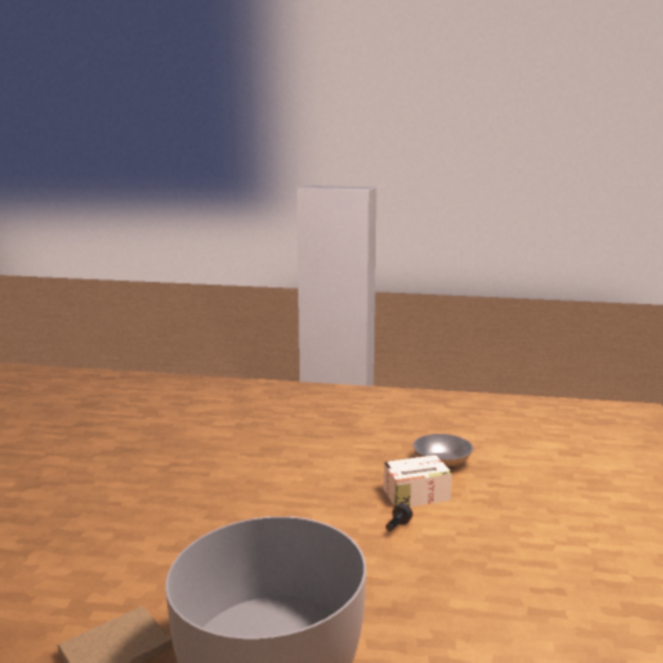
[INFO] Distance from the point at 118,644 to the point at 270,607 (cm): 13 cm
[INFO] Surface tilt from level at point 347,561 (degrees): 88 deg
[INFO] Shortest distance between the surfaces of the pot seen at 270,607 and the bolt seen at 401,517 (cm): 14 cm
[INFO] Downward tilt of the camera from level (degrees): 15 deg
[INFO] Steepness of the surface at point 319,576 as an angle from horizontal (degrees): 81 deg
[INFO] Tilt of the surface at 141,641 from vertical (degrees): 90 deg
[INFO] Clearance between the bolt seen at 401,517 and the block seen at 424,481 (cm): 2 cm
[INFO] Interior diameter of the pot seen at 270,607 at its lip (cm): 16 cm
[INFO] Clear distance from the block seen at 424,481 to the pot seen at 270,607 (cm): 19 cm
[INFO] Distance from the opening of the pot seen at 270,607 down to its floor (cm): 8 cm
